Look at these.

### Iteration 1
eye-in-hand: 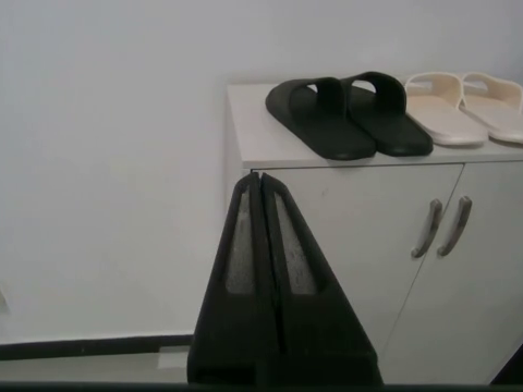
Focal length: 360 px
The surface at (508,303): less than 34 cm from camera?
no

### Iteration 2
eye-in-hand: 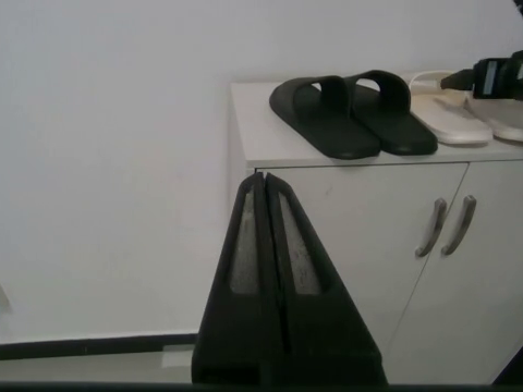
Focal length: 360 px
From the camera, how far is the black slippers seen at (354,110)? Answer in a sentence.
Measured from the camera, the black slippers seen at (354,110) are 43.7 cm away.

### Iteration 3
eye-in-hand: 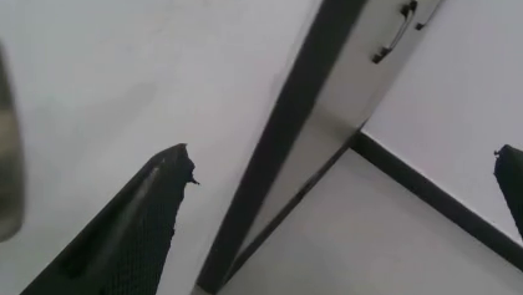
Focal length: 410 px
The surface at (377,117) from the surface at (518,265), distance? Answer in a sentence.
The straight-line distance between the surface at (377,117) and the surface at (518,265) is 64.3 cm.
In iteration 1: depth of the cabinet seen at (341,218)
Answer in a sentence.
From where the picture was taken, the cabinet seen at (341,218) is about 41.2 cm away.
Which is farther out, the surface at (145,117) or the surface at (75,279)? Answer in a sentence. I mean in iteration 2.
Comparing the surface at (75,279) and the surface at (145,117), the more distant object is the surface at (75,279).

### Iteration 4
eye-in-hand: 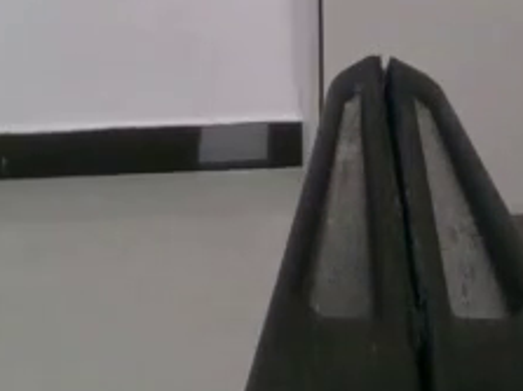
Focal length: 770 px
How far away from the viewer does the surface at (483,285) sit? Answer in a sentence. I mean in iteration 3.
In camera coordinates, the surface at (483,285) has a depth of 111.6 cm.
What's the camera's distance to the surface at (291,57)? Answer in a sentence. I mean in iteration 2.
As far as I can tell, the surface at (291,57) is 57.5 cm from the camera.
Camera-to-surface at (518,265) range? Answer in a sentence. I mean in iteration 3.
From where the picture was taken, the surface at (518,265) is about 115.7 cm away.
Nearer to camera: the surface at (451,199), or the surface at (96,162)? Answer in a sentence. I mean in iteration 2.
From the camera's viewpoint, the closer of the surface at (451,199) and the surface at (96,162) is the surface at (451,199).
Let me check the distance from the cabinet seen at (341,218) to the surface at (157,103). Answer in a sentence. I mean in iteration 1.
In the real scene, the cabinet seen at (341,218) and the surface at (157,103) are separated by 35.4 cm, point to point.
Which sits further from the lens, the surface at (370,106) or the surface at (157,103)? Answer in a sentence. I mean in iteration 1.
When the surface at (157,103) and the surface at (370,106) are compared by camera distance, the farther is the surface at (157,103).
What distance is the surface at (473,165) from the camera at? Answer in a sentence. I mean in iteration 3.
As far as I can tell, the surface at (473,165) is 109.1 cm from the camera.
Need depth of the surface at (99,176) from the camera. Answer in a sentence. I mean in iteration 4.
The surface at (99,176) has a depth from the camera of 98.1 cm.
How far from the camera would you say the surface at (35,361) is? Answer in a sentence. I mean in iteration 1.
The estimated depth of the surface at (35,361) from the camera is 85.7 cm.
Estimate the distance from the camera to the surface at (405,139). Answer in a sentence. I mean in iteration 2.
The surface at (405,139) appears at a camera distance of 37.7 cm.
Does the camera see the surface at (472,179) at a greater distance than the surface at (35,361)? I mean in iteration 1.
no
